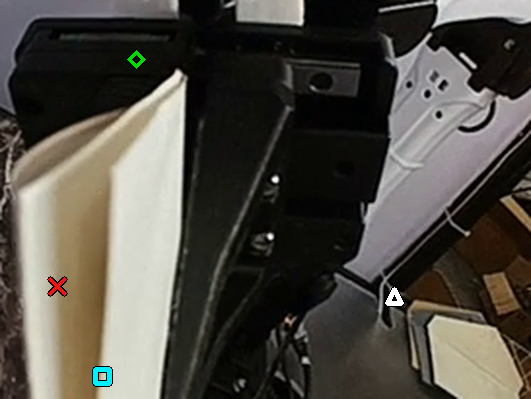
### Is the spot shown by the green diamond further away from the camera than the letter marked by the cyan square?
yes

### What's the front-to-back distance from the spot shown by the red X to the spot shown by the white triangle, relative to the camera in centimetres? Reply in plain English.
The distance from the camera to the spot shown by the white triangle minus the distance to the spot shown by the red X comes out to 86.1 cm.

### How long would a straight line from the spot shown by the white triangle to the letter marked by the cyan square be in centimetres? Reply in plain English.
The distance from the spot shown by the white triangle to the letter marked by the cyan square is 88.2 cm.

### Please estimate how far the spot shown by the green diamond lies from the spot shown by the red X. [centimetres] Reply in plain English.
Going straight from the spot shown by the green diamond to the spot shown by the red X covers 11.2 cm.

